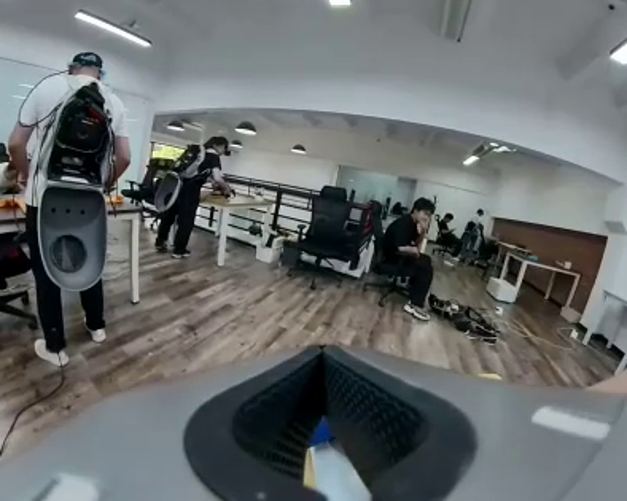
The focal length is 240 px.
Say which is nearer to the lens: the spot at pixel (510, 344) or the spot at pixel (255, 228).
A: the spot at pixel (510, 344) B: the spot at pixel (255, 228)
A
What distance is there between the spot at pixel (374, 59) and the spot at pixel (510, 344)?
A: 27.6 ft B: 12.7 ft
B
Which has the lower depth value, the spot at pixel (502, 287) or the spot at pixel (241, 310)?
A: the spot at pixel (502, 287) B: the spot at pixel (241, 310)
B
